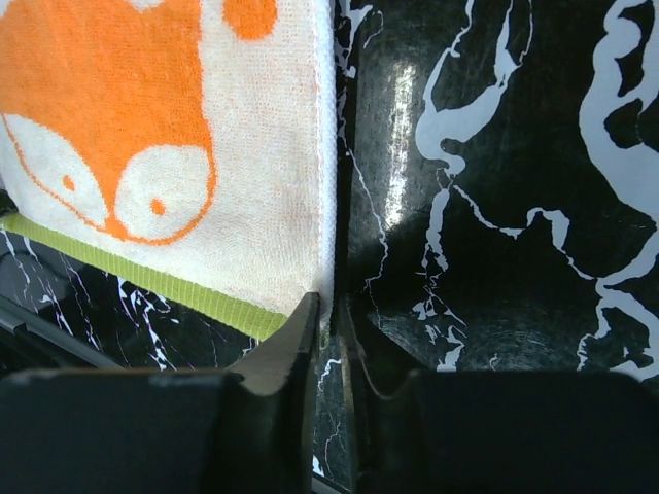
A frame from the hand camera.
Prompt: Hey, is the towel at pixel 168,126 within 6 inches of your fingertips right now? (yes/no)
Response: Yes.

